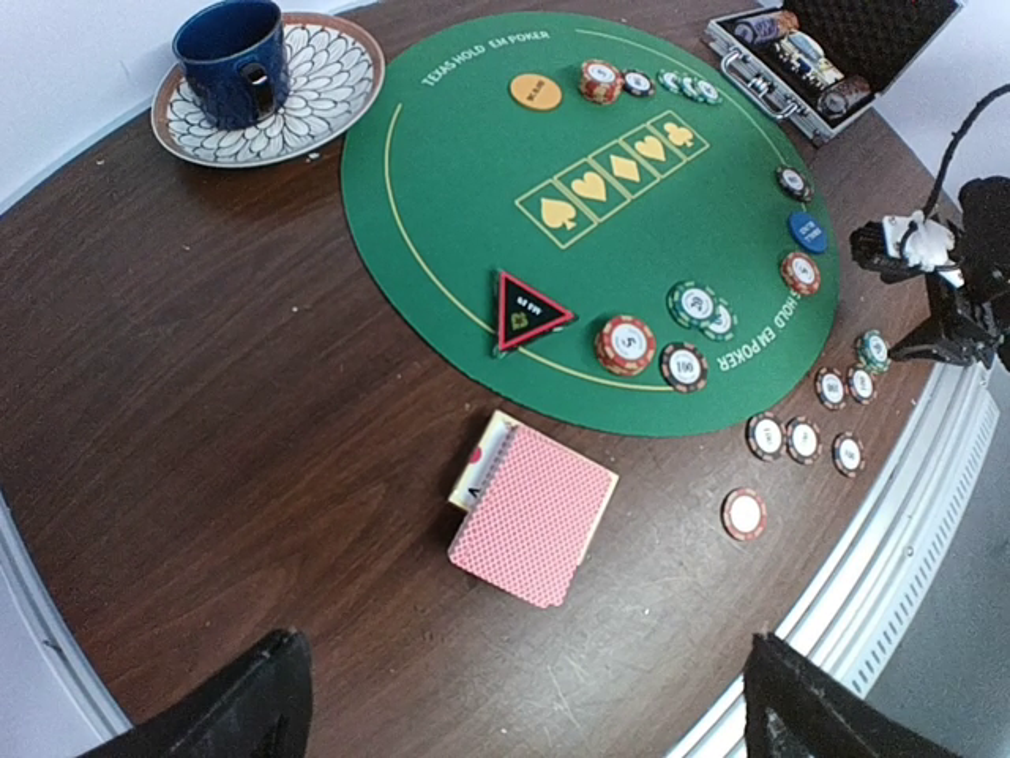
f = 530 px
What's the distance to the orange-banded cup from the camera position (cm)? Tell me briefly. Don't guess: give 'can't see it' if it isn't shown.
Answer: can't see it
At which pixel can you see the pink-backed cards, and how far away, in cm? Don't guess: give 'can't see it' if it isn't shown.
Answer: (532, 515), 30.5 centimetres
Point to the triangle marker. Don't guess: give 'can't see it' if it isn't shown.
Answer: (531, 310)
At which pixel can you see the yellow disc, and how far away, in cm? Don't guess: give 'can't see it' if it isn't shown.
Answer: (534, 92), 44.6 centimetres
